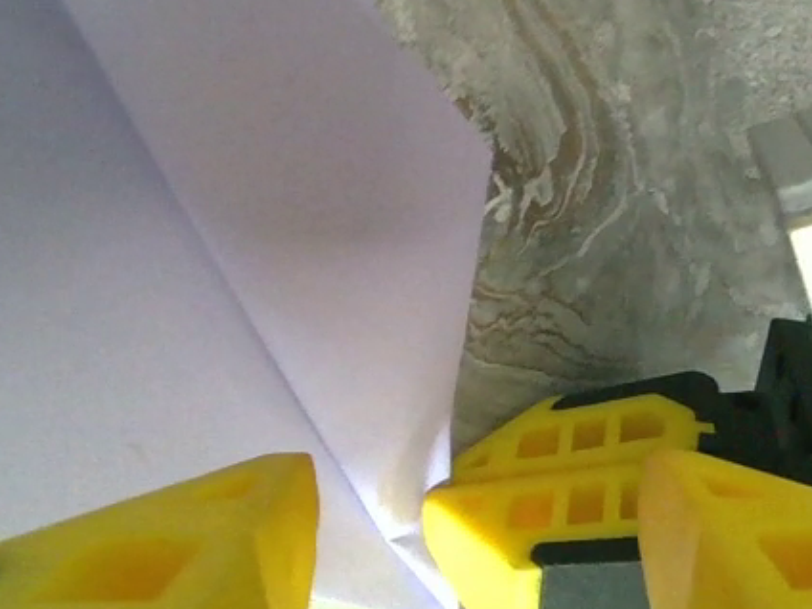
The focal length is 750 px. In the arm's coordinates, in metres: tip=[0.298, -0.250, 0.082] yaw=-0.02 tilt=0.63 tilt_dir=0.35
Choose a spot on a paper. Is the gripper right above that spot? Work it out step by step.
Paper: pixel (161, 203)
Where the gripper would land: (282, 326)
Offset right in the image ~ -0.020 m
Offset up in the image ~ 0.028 m
Image right, in the arm's axes = (cos(yaw), sin(yaw)) = (cos(-0.02), sin(-0.02)) = (1.000, -0.020)
Image up, in the arm's axes = (-sin(yaw), cos(yaw)) = (0.020, 1.000)
Move = offset right * image right + offset up * image up = -0.020 * (1.000, -0.020) + 0.028 * (0.020, 1.000) = (-0.019, 0.028) m
Target = tip + move = (0.298, -0.250) + (-0.019, 0.028) = (0.279, -0.222) m
Length of the move = sqrt((-0.019)**2 + 0.028**2) = 0.034 m
Lined up (within 0.02 m)? 0.034 >= 0.02, so no
